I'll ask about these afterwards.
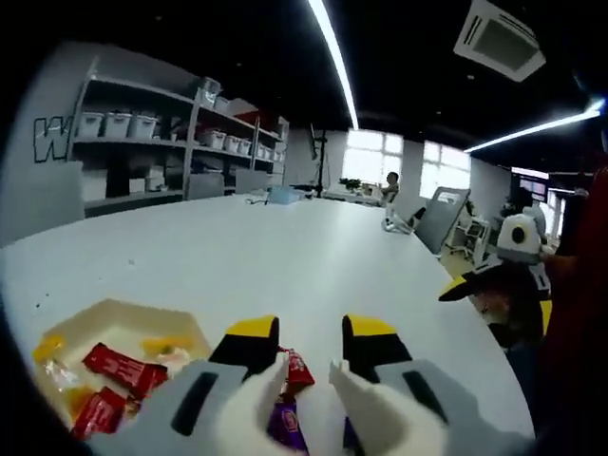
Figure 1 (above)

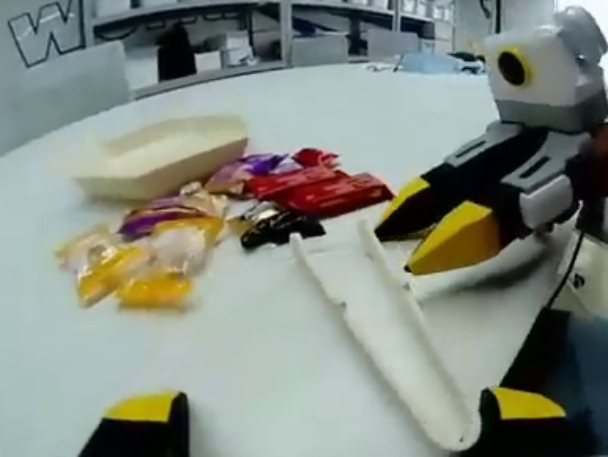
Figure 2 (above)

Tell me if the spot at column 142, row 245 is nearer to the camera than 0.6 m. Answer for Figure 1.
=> Yes.
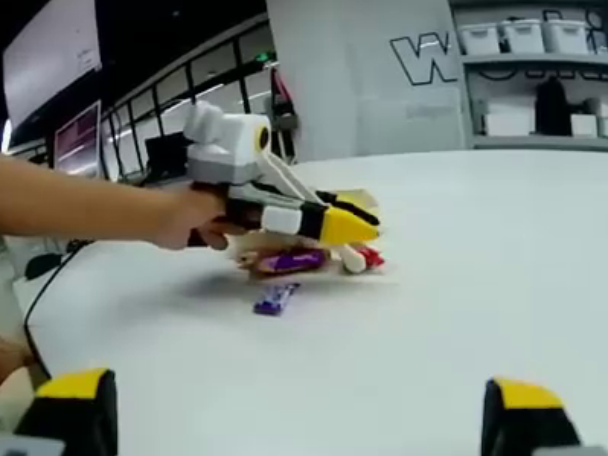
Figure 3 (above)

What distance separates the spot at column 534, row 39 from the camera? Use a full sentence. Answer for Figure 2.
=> The distance between the lens and the spot at column 534, row 39 is 0.130 m.
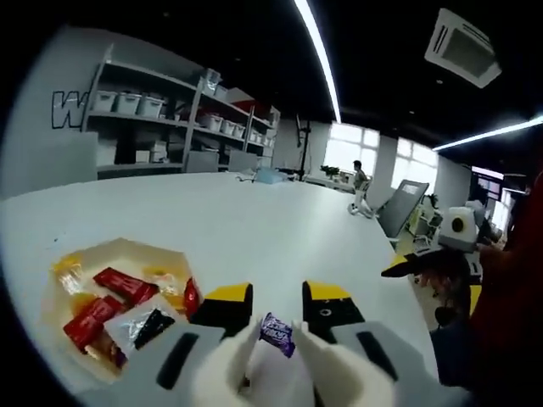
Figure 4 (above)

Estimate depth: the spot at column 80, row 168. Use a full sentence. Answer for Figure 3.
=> The image puts the spot at column 80, row 168 at a depth of 0.773 m.
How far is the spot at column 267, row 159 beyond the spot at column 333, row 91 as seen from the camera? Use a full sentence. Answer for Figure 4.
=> The additional distance from the camera to the spot at column 267, row 159, beyond the spot at column 333, row 91, is 1.907 m.
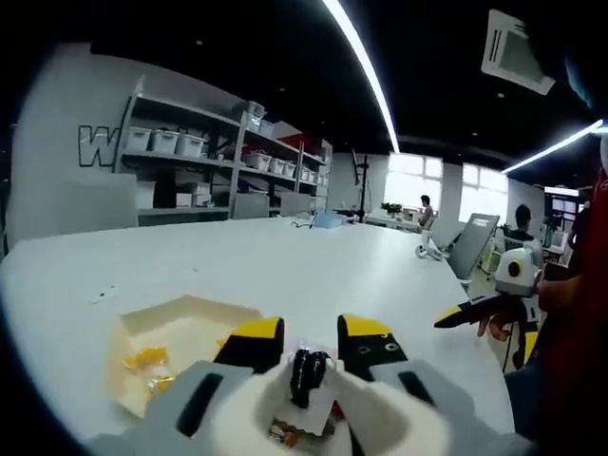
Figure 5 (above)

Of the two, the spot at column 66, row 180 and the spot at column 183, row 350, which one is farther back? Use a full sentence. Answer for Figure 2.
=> Of the spot at column 66, row 180 and the spot at column 183, row 350, the one farther from the camera is the spot at column 66, row 180.
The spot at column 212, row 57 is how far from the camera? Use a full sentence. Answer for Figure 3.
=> The estimated depth of the spot at column 212, row 57 from the camera is 3.617 m.
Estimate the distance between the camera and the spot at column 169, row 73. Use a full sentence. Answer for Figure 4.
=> The distance between the camera and the spot at column 169, row 73 comes out to 1.888 m.
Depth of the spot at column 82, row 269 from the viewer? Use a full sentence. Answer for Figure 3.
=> The estimated depth of the spot at column 82, row 269 from the camera is 0.477 m.
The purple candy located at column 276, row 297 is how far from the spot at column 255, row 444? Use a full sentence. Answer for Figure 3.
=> As the crow flies, the spot at column 255, row 444 to the purple candy located at column 276, row 297 is 0.148 m.
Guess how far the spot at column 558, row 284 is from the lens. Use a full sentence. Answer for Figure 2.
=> Along the camera's viewing axis, the spot at column 558, row 284 is 0.165 m out.
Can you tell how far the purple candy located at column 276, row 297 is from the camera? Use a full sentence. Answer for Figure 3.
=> Seen from the camera, the purple candy located at column 276, row 297 lies at a depth of 0.274 m.
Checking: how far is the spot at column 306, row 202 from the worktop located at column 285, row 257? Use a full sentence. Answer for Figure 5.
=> The distance separating the spot at column 306, row 202 and the worktop located at column 285, row 257 is roughly 2.431 m.
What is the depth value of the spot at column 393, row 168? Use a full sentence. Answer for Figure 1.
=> The range from the camera to the spot at column 393, row 168 is 5.136 m.
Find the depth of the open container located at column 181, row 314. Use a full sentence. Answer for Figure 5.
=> The distance between the camera and the open container located at column 181, row 314 comes out to 0.217 m.
